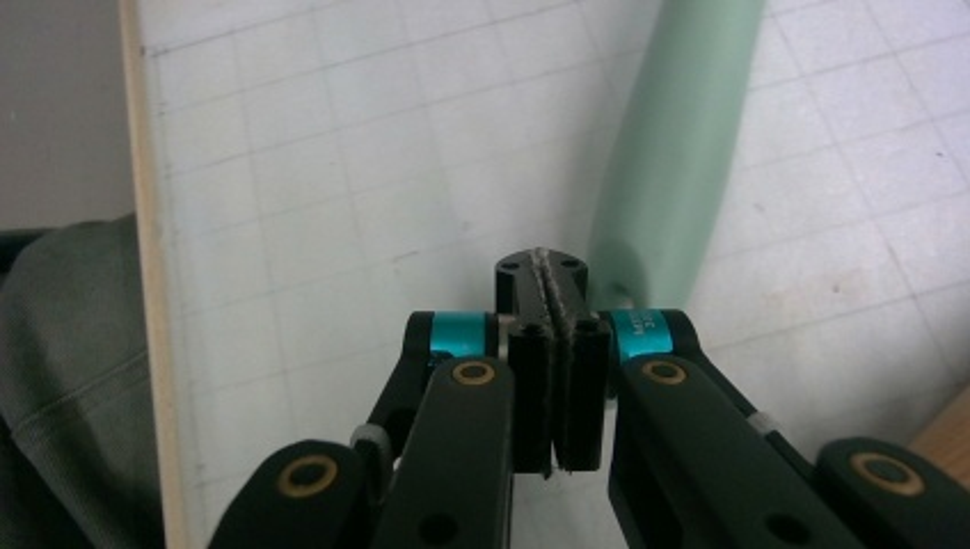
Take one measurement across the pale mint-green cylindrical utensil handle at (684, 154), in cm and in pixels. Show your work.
Real span ≈ 2.8 cm
Opposite edges: (618, 135), (728, 168)
Span in the image = √((728 − 618)² + (168 − 135)²) = 115 px
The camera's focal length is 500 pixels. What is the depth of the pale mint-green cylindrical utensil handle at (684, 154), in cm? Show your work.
Distance from the camera = focal length × real span ÷ span in the image = 500 × 2.8 ÷ 115 = 12.2 cm
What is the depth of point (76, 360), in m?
0.201
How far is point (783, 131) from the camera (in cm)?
12.3
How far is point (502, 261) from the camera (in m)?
0.095
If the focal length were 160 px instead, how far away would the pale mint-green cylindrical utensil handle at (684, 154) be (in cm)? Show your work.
Distance from the camera = focal length × real span ÷ span in the image = 160 × 2.8 ÷ 115 = 3.9 cm
